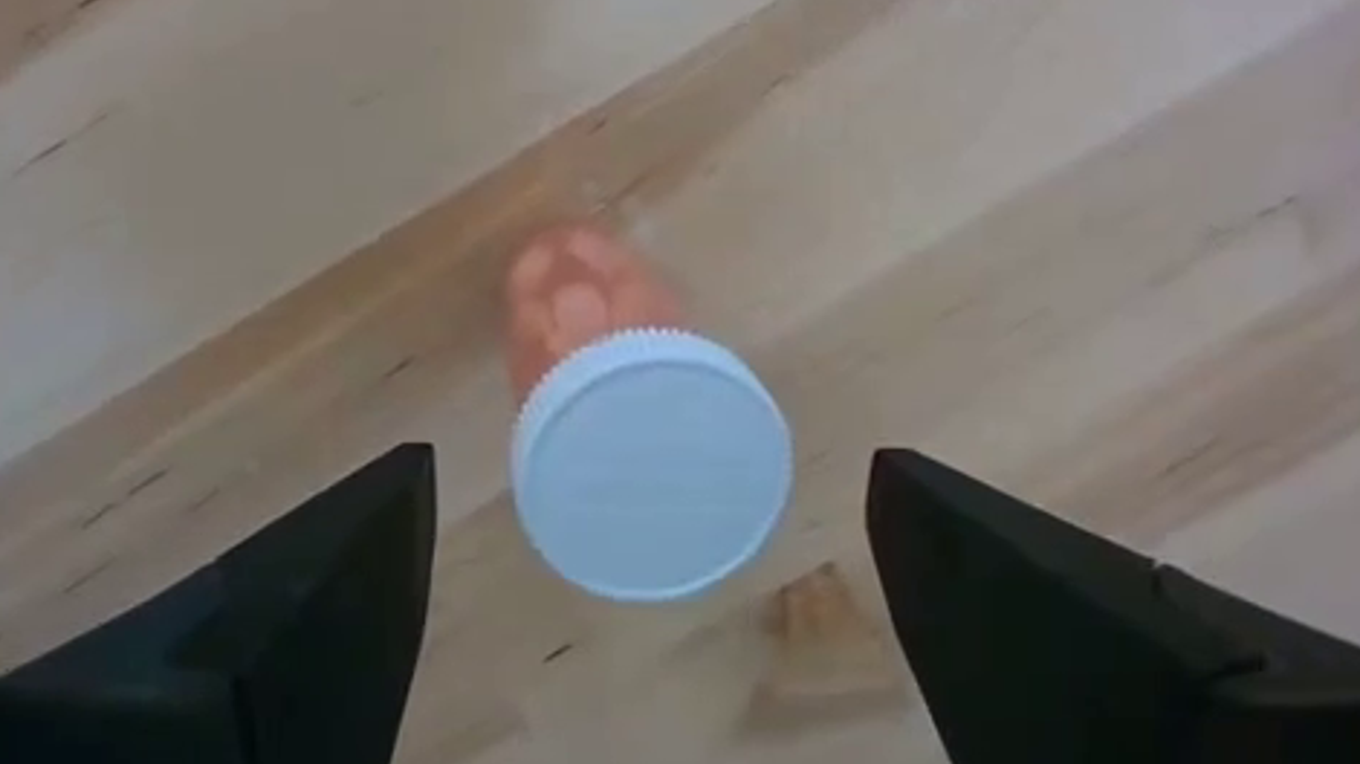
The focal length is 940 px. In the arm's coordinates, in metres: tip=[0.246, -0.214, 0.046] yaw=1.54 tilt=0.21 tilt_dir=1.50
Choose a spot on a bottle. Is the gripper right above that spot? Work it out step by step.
Bottle: pixel (652, 432)
Spot straight below the gripper: (658, 484)
Offset right in the picture ≈ -0.005 m
Offset up in the picture ≈ 0.015 m
Picture right, in the arm's axes = (cos(yaw), sin(yaw)) = (cos(1.54), sin(1.54)) = (0.031, 1.000)
Picture up, in the arm's axes = (-sin(yaw), cos(yaw)) = (-1.000, 0.031)
Move = offset right * picture right + offset up * picture up = -0.005 * (0.031, 1.000) + 0.015 * (-1.000, 0.031) = (-0.015, -0.005) m
New position = tip + move = (0.246, -0.214) + (-0.015, -0.005) = (0.231, -0.219) m
Distance to move = sqrt((-0.015)^2 + (-0.005)^2) = 0.016 m
Lined up (within 0.02 m)? 0.016 < 0.02, so yes
